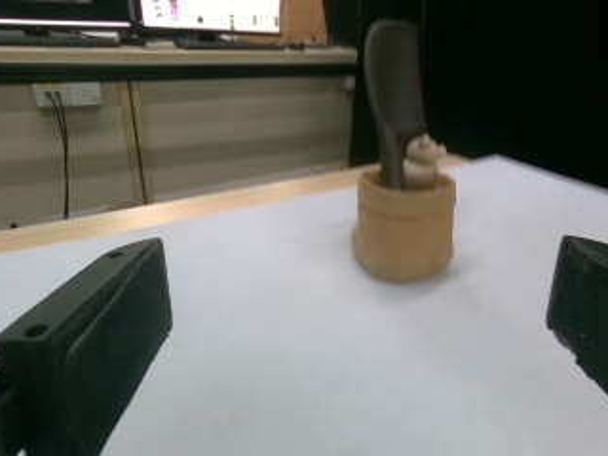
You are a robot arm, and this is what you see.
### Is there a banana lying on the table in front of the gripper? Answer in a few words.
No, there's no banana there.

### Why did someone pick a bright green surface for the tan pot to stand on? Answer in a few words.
The surface is white, not green.

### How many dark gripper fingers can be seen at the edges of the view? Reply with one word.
Two

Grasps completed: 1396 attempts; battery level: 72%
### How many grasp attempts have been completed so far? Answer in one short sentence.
1396 grasp attempts have been completed.

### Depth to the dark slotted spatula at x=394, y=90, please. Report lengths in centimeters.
34.2 cm

